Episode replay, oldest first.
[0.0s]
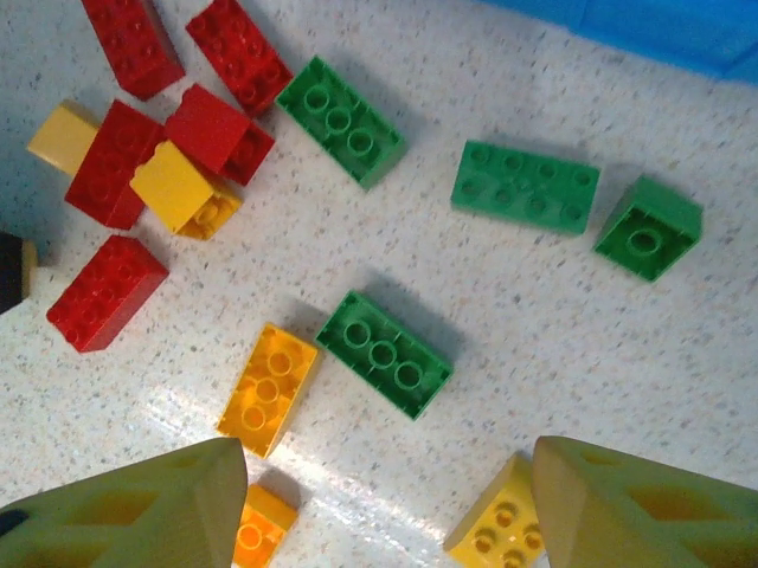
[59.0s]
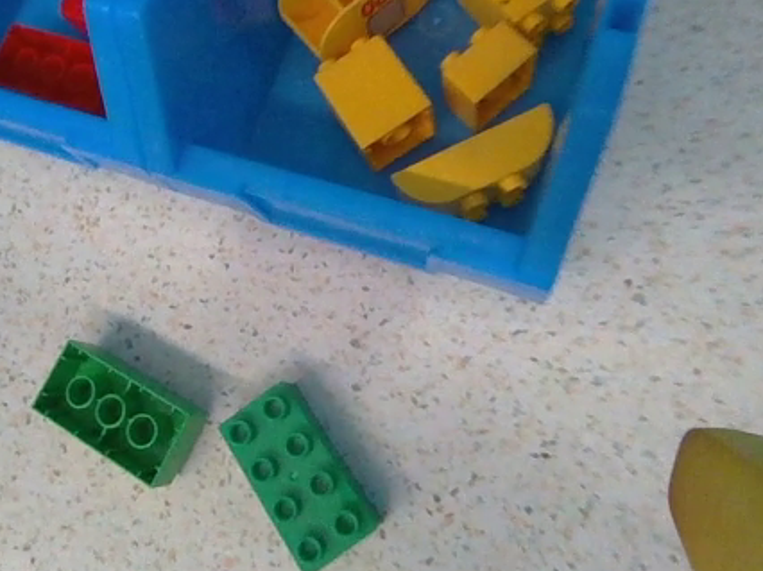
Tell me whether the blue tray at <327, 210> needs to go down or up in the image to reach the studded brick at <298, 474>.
down
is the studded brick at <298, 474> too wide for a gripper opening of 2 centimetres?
Yes.
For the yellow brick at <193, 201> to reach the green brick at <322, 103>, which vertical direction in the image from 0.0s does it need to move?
up
